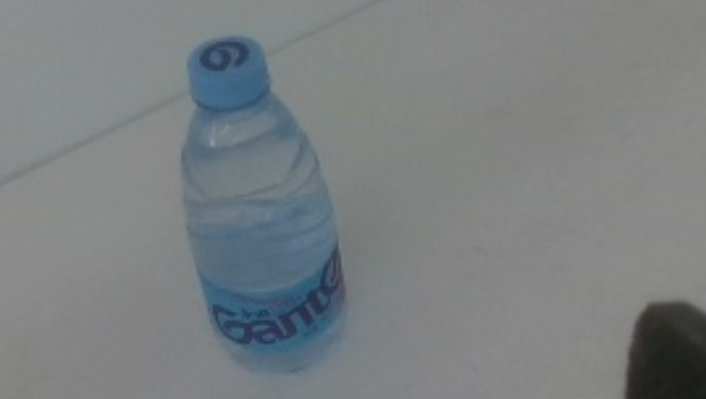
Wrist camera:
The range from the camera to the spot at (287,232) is 19.1 in.
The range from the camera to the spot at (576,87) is 26.2 in.
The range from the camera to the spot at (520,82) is 26.5 in.
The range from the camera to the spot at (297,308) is 20.0 in.
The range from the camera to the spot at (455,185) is 24.5 in.
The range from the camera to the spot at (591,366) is 21.0 in.
